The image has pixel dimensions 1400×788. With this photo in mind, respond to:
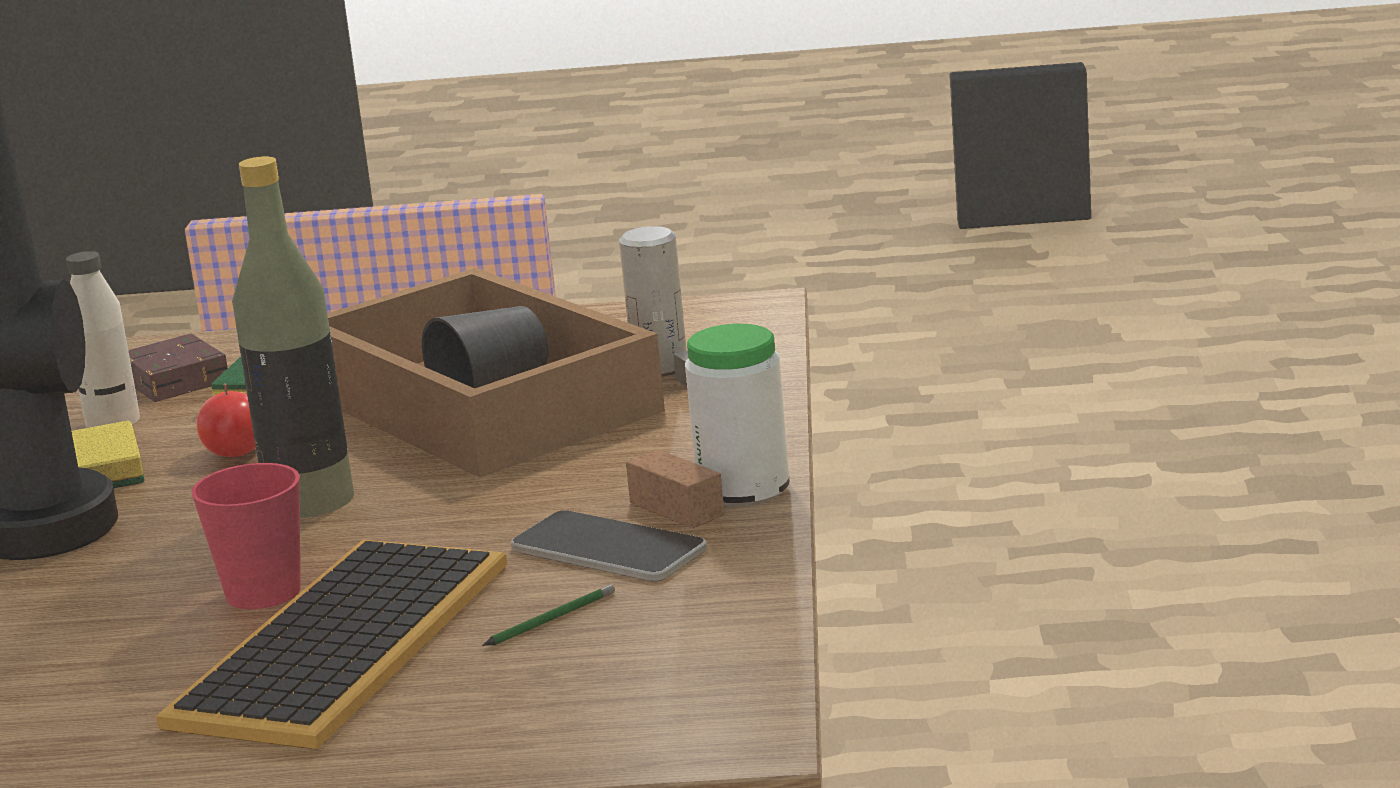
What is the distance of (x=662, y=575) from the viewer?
6.372 ft

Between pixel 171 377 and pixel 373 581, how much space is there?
0.562m

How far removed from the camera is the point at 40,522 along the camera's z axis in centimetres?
207.8

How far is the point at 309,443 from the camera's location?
6.894 feet

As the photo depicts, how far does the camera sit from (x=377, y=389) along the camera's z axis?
2280 mm

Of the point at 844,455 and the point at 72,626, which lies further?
the point at 844,455

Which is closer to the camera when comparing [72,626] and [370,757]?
[370,757]

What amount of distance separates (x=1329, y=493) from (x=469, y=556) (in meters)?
2.125

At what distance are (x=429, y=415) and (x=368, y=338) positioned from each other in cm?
22.2

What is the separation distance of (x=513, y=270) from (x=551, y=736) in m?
2.373

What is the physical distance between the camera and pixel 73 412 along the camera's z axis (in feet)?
7.918

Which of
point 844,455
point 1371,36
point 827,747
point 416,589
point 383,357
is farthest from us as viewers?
point 1371,36

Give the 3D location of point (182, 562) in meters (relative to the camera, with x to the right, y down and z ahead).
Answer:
(-0.423, 0.138, 2.057)

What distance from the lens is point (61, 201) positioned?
202.91 inches

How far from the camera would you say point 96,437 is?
2270mm

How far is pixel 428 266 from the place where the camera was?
405.2 cm

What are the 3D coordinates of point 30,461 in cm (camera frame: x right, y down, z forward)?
(-55.5, 5.6, 208.4)

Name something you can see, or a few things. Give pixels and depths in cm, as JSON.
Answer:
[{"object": "bottle", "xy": [288, 351], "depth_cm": 207.0}, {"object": "jar", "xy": [738, 411], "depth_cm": 202.7}]
